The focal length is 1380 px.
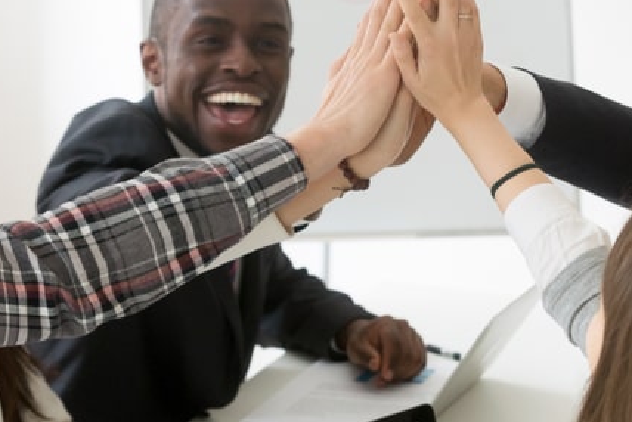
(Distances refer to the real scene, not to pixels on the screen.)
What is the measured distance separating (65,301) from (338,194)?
1.41 feet

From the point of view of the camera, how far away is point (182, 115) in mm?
2366

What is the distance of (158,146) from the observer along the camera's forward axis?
2222mm

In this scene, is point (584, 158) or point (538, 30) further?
point (538, 30)

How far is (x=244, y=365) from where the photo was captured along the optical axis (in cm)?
227

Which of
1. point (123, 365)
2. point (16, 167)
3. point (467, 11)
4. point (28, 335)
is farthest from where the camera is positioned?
point (16, 167)

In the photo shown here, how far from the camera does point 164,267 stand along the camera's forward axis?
137cm

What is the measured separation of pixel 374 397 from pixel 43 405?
53 centimetres

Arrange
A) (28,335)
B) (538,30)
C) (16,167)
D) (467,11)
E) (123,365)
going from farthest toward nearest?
(16,167)
(538,30)
(123,365)
(467,11)
(28,335)

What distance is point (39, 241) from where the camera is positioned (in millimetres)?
1334

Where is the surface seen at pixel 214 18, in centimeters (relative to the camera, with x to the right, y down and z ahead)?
(-17, -32, 233)

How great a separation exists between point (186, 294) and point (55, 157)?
0.30 meters

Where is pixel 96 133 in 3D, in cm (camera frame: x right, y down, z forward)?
(-35, -12, 220)

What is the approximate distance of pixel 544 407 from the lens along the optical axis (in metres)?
2.17

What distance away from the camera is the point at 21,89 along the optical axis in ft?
12.6

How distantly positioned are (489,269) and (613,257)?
2.60 meters

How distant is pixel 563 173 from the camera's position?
1791mm

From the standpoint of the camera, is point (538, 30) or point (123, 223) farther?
point (538, 30)

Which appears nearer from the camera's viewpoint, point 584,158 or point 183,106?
point 584,158

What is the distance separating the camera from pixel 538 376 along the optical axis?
232cm

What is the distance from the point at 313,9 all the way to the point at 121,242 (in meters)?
2.00

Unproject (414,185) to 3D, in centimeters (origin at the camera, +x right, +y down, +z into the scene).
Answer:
(24, -6, 333)

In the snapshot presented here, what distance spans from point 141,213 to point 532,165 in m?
0.43
